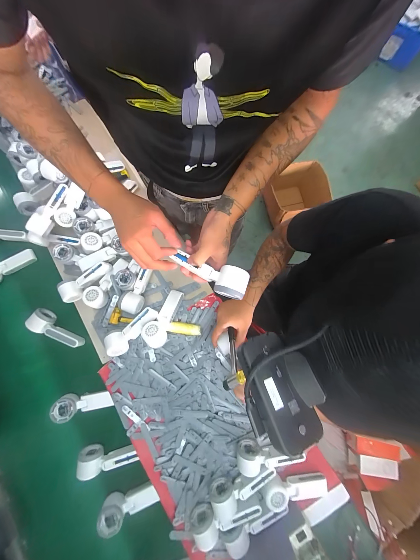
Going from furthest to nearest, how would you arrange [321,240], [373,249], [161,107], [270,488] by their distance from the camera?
[270,488]
[321,240]
[373,249]
[161,107]

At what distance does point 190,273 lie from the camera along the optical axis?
0.42m

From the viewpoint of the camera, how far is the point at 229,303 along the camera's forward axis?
0.57m

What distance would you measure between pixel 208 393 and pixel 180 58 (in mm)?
639

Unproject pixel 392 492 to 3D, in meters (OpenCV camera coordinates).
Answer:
(0.752, 0.874, 0.838)

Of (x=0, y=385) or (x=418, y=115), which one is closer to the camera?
(x=0, y=385)

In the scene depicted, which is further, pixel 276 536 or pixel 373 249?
pixel 276 536

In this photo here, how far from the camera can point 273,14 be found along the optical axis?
168 millimetres

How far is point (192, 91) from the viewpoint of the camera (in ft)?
0.74

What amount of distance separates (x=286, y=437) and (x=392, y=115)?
265.7 centimetres

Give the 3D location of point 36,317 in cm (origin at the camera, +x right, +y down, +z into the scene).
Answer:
(-50.1, 10.9, 58.8)

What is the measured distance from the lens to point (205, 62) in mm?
197

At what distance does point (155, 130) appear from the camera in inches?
11.68

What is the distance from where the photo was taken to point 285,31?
176 mm

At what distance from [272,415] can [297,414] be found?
26 millimetres

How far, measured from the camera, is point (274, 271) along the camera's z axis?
568 mm

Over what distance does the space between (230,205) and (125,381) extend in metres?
0.54

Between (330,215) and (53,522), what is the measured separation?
102.5 cm

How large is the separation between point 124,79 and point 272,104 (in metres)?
0.17

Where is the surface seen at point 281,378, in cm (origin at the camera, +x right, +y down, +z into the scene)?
(7.0, 9.7, 20.1)

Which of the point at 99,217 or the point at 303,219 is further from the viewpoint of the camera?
the point at 99,217

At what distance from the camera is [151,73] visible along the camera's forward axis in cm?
21.4

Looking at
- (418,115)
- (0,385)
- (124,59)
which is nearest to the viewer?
(124,59)
